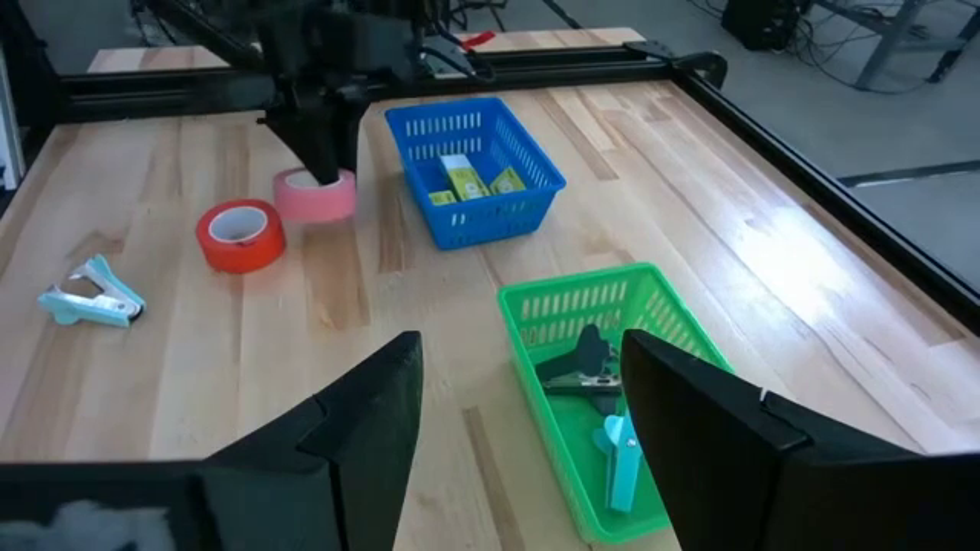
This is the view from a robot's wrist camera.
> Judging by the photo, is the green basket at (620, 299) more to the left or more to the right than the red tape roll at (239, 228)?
right
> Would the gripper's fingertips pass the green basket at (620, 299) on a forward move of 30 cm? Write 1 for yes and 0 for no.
1
